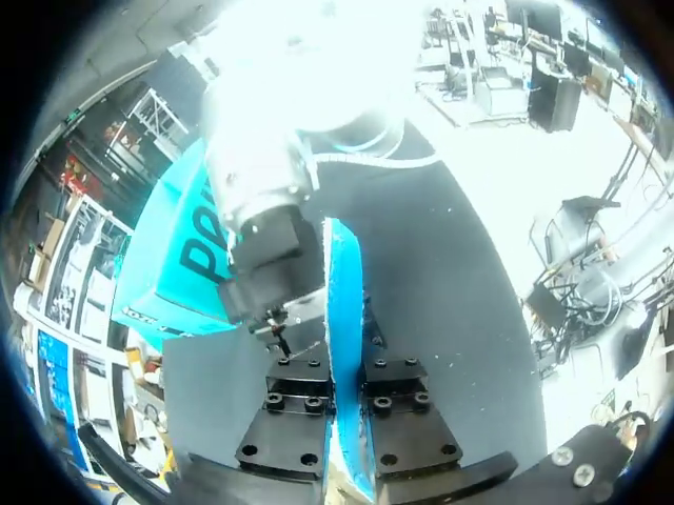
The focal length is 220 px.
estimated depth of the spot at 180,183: 46 centimeters
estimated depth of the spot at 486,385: 17 centimeters
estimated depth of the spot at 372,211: 31 centimeters
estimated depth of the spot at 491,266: 22 centimeters
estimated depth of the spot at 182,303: 21 centimeters
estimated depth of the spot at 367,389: 7 centimeters
